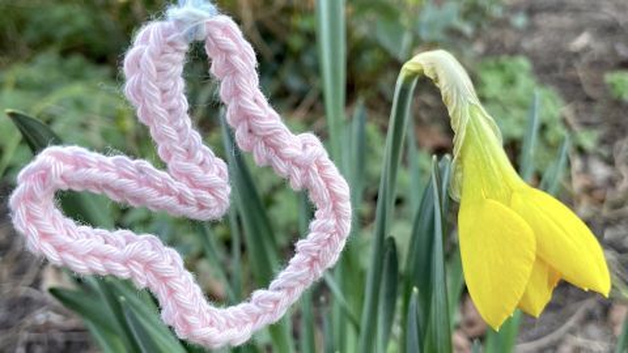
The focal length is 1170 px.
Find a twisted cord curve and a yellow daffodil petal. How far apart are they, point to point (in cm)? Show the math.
Twisted cord curve: at (185, 187), depth ≈ 33.5 cm
Yellow daffodil petal: at (495, 256), depth ≈ 33.6 cm
Gap in the image plane ≈ 9.1 cm
Depth gap = 33.6 - 33.5 = 0.1 cm
Straight-line distance = √(gap in the image plane² + depth gap²) = √(9.1² + 0.1²) = 9.1 cm
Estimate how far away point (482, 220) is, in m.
0.343
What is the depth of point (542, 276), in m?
0.347
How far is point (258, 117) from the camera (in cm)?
33.1
